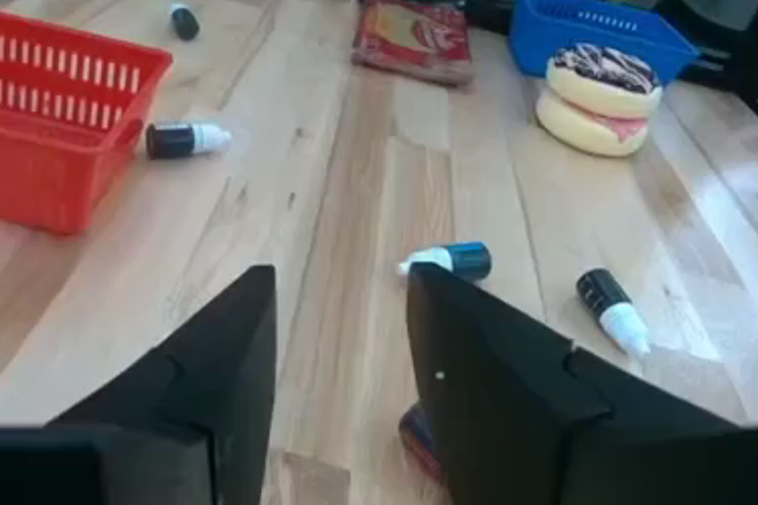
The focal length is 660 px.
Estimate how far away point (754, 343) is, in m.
0.34
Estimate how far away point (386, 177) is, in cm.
40.9
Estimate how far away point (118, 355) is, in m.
0.26
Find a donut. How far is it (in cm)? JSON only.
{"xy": [602, 80], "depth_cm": 47.2}
